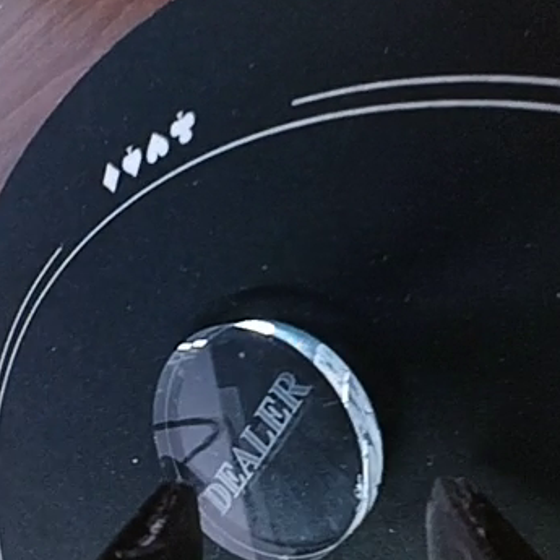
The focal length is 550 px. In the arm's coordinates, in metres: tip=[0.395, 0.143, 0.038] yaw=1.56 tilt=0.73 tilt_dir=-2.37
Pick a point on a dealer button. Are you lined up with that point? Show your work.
Dealer button: at (267, 450)
Going straight down, the gripper lands at: (360, 474)
Error right in the image ~ -0.023 m
Error up in the image ~ 0.002 m
Image right, in the arm's axes = (cos(yaw), sin(yaw)) = (cos(1.56), sin(1.56)) = (0.011, 1.000)
Image up, in the arm's axes = (-sin(yaw), cos(yaw)) = (-1.000, 0.011)
Move = error right * image right + error up * image up = -0.023 * (0.011, 1.000) + 0.002 * (-1.000, 0.011) = (-0.002, -0.023) m
Target = tip + move = (0.395, 0.143) + (-0.002, -0.023) = (0.393, 0.120) m
Distance to move = sqrt((-0.002)**2 + (-0.023)**2) = 0.023 m
Lined up (within 0.02 m)? 0.023 >= 0.02, so no
